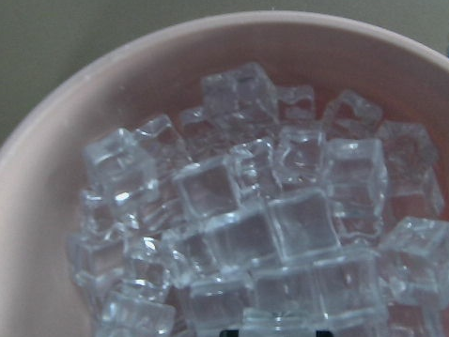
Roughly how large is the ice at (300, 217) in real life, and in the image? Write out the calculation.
Real size ~ 2.4 cm
Edge pixels: (294, 192), (311, 256)
Size in the image = sqrt((311 - 294)**2 + (256 - 192)**2) = 66 px
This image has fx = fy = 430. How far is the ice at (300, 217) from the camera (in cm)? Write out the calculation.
Depth = focal length * real size / size in the image = 430 * 2.4 / 66 = 15.6 cm
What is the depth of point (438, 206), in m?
0.174
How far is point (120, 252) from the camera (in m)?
0.177
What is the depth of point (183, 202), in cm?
17.4
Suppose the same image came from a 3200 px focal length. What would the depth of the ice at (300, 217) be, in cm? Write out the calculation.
Depth = focal length * real size / size in the image = 3200 * 2.4 / 66 = 116.4 cm
